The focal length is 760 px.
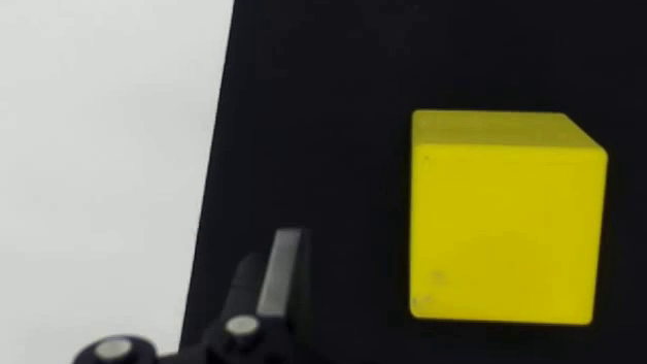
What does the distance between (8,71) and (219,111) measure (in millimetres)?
73

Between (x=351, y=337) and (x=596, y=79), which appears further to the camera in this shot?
(x=351, y=337)

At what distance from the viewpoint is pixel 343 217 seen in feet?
0.850

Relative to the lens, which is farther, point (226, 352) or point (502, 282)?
point (502, 282)

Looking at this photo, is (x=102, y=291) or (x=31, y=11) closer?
(x=31, y=11)

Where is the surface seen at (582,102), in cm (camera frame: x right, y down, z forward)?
(8.4, -2.6, 23.9)

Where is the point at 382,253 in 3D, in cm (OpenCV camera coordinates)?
(2.1, 2.5, 26.1)

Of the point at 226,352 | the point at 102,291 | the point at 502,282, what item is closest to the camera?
the point at 226,352

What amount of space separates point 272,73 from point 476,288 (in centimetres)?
9.8

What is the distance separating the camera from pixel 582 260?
0.199m

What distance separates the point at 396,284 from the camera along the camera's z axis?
0.263 meters

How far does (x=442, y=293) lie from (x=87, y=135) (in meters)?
0.136

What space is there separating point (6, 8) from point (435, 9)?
0.141 meters

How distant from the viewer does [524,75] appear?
0.783 ft

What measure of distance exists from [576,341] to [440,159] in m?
0.107

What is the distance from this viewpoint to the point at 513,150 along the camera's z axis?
0.194 m

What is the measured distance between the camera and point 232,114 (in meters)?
0.254

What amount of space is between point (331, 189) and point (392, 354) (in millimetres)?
65

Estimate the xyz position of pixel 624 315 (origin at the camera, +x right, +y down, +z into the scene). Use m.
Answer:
(0.105, 0.046, 0.256)

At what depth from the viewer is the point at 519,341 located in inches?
10.36

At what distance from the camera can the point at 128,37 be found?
0.253 m

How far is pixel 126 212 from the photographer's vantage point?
0.270m

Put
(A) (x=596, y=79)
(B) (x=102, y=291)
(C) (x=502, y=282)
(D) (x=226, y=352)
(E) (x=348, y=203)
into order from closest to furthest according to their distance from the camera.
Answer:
(D) (x=226, y=352), (C) (x=502, y=282), (A) (x=596, y=79), (E) (x=348, y=203), (B) (x=102, y=291)
